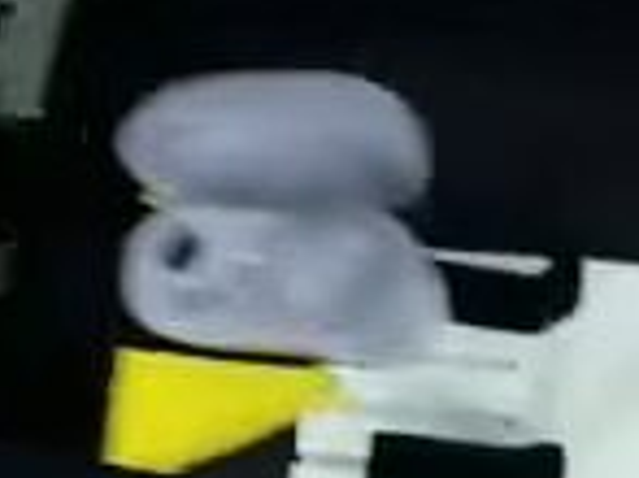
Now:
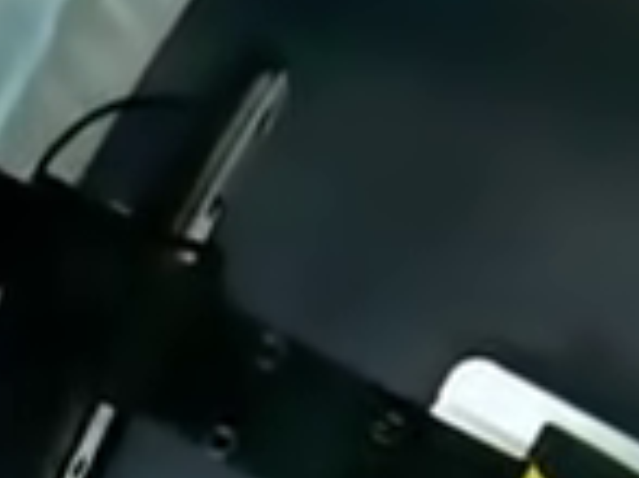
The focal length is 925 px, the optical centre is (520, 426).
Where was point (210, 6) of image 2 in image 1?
[54, 99]
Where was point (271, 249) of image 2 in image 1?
hidden
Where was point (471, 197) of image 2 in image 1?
hidden
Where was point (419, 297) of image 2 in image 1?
hidden
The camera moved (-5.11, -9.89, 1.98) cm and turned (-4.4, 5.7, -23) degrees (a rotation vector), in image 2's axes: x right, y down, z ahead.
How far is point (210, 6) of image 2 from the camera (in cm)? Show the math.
Same point in image 1: (54, 99)
Lens distortion: too large to triangulate
Depth by eye ≈ 32.5 cm
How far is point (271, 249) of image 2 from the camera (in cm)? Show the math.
Same point in image 1: hidden, so can't triangulate
Depth by eye ≈ 31.5 cm
